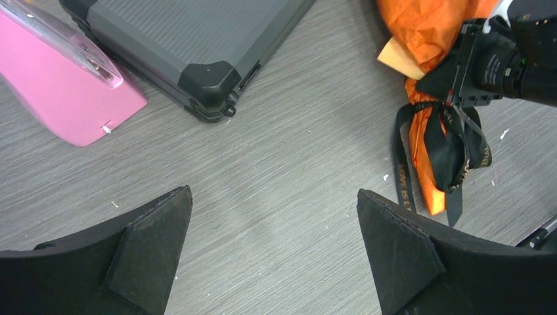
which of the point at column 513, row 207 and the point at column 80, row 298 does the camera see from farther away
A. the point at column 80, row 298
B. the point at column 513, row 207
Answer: B. the point at column 513, row 207
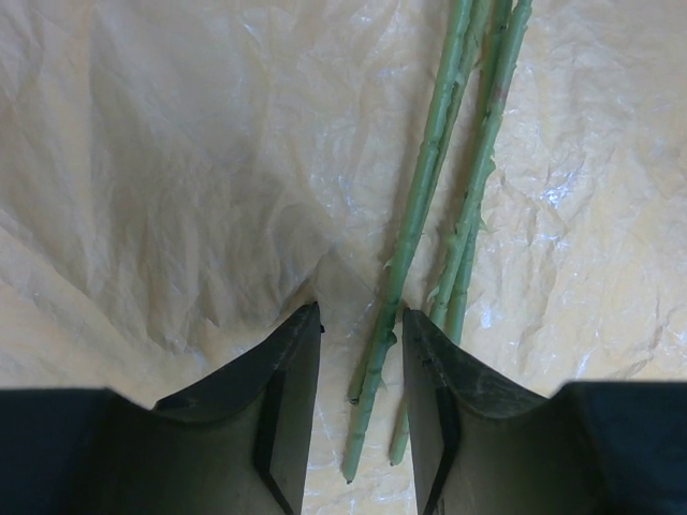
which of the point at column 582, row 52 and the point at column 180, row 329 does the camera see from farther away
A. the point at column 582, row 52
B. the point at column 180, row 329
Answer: B. the point at column 180, row 329
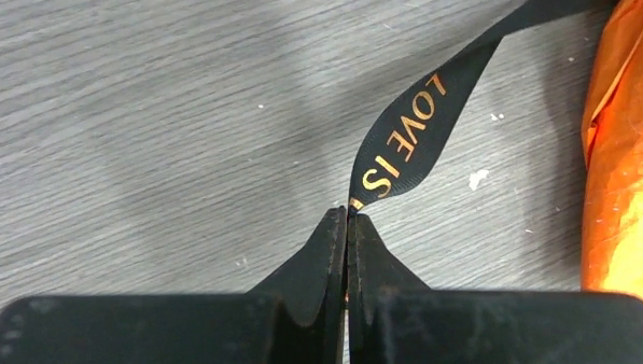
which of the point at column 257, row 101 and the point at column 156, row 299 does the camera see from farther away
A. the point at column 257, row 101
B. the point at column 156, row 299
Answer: A. the point at column 257, row 101
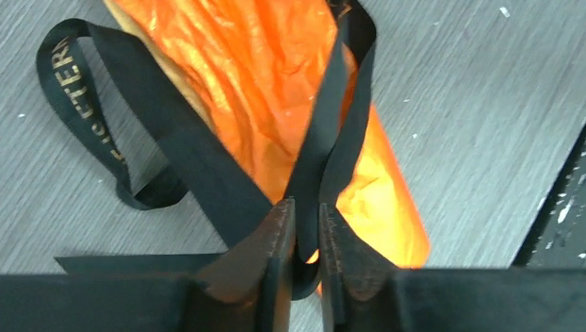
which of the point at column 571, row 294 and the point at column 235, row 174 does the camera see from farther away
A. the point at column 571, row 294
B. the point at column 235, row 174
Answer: B. the point at column 235, row 174
